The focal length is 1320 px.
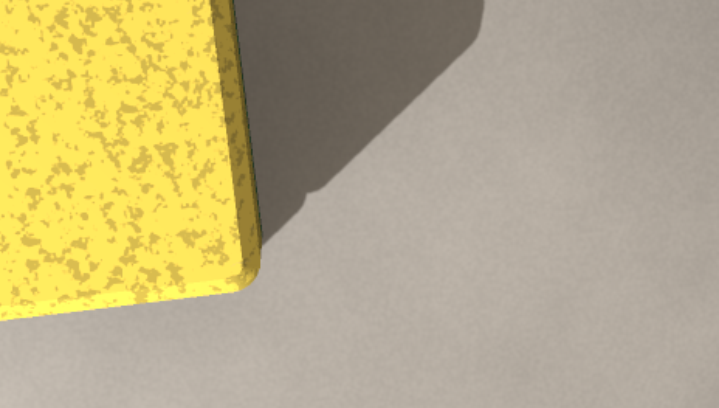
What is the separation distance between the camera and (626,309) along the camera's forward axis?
0.603 ft

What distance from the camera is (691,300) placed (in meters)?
0.184

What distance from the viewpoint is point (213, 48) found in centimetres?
15.1

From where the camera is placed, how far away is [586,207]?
7.16 inches

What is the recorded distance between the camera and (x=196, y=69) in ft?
0.496

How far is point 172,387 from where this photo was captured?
18.1 centimetres

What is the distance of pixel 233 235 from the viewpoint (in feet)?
0.503

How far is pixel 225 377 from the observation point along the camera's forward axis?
18.1 centimetres

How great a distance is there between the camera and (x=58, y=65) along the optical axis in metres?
0.150
